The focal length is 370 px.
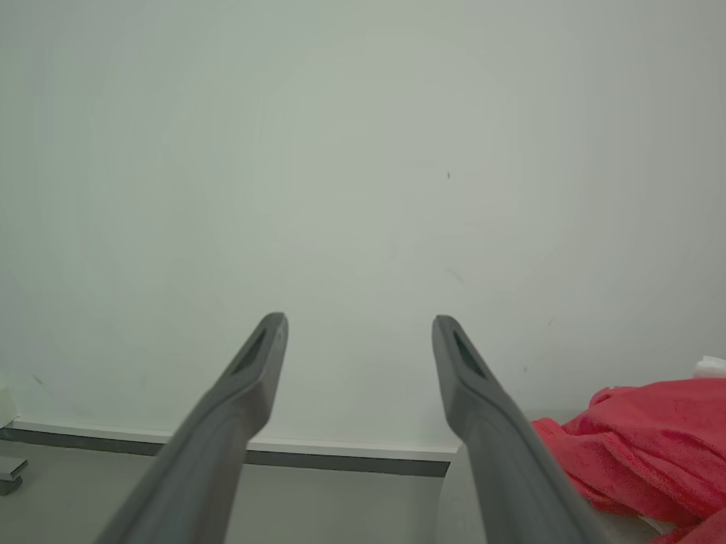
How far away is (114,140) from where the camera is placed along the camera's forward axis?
2.036 ft

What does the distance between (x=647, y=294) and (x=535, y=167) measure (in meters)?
0.281

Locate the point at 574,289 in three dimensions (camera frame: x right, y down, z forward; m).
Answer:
(0.344, 0.028, 0.595)

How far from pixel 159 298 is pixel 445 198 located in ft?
1.794

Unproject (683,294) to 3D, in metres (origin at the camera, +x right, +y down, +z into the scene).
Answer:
(0.514, 0.035, 0.574)

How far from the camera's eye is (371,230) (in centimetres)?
61.0

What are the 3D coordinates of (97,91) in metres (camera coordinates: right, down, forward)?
(-0.424, -0.290, 0.602)

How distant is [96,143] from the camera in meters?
0.626

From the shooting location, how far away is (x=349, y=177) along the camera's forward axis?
59.2cm

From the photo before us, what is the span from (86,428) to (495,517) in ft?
3.392

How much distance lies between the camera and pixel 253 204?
62.2cm

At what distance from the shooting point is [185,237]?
65.2 centimetres

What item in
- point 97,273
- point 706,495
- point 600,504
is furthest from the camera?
point 97,273

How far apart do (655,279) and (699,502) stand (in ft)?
1.515

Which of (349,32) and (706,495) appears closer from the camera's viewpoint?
(706,495)

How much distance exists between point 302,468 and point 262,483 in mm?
87

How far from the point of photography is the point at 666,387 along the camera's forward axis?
278 mm

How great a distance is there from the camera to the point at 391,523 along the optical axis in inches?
24.95

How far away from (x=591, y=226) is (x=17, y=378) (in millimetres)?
1195

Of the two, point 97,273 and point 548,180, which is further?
point 97,273

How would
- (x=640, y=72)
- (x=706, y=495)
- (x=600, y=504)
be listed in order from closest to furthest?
1. (x=706, y=495)
2. (x=600, y=504)
3. (x=640, y=72)

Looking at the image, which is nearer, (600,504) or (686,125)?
(600,504)

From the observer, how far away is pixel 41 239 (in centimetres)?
68.8
